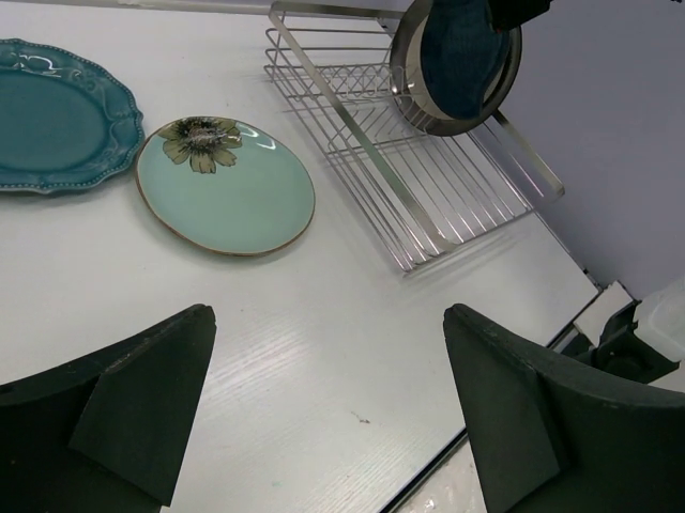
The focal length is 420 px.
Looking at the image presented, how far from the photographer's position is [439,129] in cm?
67.0

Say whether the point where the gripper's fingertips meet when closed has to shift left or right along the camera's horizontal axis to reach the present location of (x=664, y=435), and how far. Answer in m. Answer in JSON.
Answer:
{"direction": "right", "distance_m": 0.043}

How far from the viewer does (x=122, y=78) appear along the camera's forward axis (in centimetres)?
50.5

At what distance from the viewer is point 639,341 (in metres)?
0.450

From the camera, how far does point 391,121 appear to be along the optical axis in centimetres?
70.7

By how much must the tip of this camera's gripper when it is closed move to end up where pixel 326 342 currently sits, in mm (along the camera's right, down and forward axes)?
(-14, 68, 295)

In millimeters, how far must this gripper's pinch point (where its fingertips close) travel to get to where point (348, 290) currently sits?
343

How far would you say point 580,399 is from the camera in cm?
6.5

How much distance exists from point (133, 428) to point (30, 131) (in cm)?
44.6

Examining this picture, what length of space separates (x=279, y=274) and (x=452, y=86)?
0.366 metres

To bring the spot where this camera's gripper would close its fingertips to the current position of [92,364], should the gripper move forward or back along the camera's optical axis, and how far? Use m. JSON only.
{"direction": "back", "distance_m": 0.060}

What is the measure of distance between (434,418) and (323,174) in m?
0.337

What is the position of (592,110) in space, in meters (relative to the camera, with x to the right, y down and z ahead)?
(0.413, -0.255, 0.693)

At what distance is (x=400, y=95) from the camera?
69.2 centimetres

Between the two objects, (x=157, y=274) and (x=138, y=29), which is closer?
(x=157, y=274)

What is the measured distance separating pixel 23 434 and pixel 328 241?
1.499 feet

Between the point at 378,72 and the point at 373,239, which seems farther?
the point at 378,72

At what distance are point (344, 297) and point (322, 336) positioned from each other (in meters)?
0.058

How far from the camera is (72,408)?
0.241 ft

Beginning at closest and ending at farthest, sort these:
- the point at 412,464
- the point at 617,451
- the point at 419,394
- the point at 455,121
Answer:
1. the point at 617,451
2. the point at 412,464
3. the point at 419,394
4. the point at 455,121

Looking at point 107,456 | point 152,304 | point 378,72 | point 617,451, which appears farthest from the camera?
point 378,72

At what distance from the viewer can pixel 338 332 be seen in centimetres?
45.7

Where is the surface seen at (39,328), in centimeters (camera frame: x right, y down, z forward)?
(-24.9, 5.4, 33.6)

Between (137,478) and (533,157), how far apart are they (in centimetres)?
68.0

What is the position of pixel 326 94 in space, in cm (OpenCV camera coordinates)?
(-2.2, -20.0, 49.6)

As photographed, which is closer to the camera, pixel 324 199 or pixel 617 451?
pixel 617 451

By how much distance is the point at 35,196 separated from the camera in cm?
38.9
